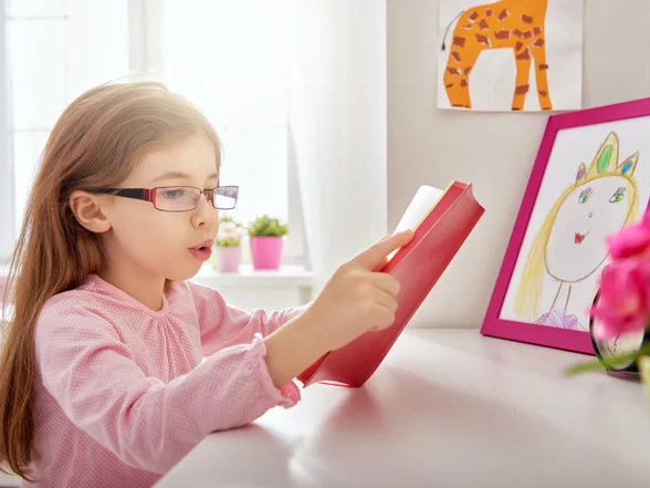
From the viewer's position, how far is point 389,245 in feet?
2.40

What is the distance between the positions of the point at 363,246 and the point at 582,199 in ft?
1.87

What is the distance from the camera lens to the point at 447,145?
1.31 metres

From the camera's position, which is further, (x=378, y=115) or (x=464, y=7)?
(x=378, y=115)

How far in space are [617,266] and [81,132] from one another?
0.83 meters

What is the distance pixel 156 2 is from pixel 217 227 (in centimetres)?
149

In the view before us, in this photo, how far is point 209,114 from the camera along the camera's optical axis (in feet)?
7.68

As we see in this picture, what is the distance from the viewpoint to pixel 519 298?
1.21 metres

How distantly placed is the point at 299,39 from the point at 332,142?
0.99 feet

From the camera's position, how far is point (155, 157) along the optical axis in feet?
3.16

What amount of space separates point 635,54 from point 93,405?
1076mm

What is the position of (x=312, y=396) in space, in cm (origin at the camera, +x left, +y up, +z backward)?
(1, -17, -79)

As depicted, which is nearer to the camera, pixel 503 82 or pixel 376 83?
pixel 503 82

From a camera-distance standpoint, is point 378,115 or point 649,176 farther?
point 378,115

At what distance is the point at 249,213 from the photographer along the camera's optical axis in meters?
2.44

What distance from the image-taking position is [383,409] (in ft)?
2.36

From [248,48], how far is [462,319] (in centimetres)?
137

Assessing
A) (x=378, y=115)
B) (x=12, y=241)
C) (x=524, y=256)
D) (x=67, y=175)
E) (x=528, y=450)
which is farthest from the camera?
(x=12, y=241)

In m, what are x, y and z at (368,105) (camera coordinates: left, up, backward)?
(-0.10, 0.32, -1.66)

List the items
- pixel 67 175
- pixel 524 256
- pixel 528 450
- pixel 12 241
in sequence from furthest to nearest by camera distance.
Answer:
pixel 12 241, pixel 524 256, pixel 67 175, pixel 528 450

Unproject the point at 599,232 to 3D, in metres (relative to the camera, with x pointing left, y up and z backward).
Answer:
(-0.41, 0.02, -1.09)

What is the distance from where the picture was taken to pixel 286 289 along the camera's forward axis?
2207 millimetres

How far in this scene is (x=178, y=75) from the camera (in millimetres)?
2295
